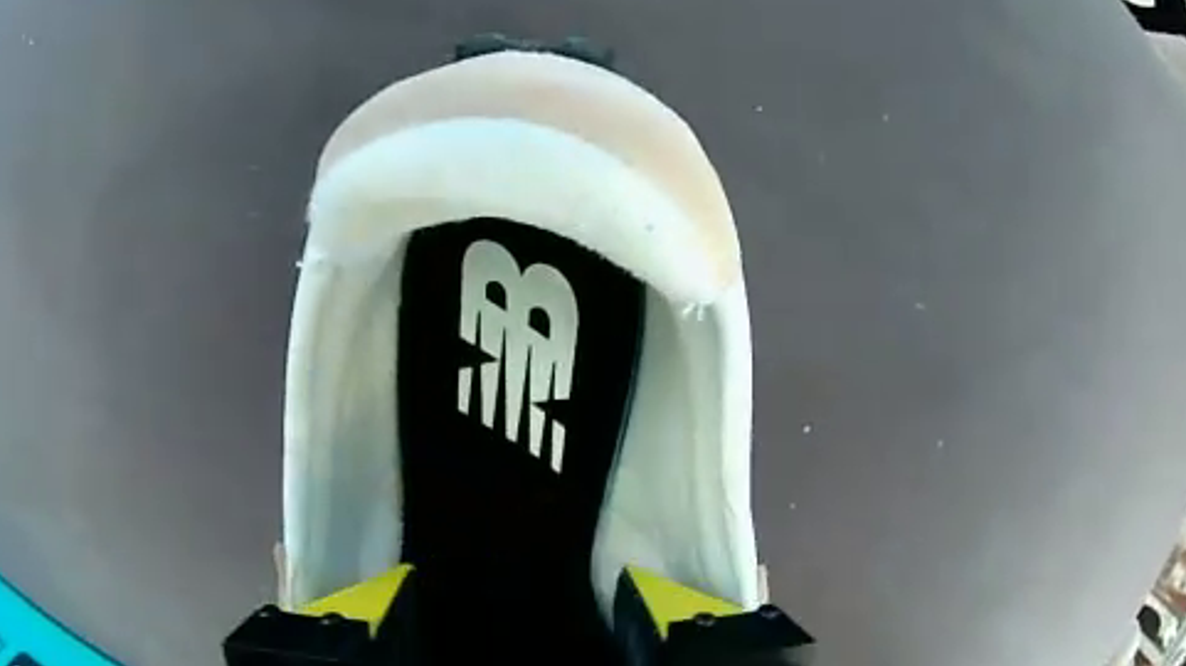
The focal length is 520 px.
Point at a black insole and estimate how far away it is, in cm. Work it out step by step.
Position in the image: (514, 484)
Opposite edges: (402, 487), (602, 498)
Apparent span = √((602 − 402)² + (498 − 487)²) = 200 px
Actual span ≈ 5.4 cm
Depth = focal length × actual span ÷ apparent span = 520 × 5.4 ÷ 200 = 14.0 cm
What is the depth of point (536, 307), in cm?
12.7
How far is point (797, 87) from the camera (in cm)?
14.1
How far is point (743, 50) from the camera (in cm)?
13.9
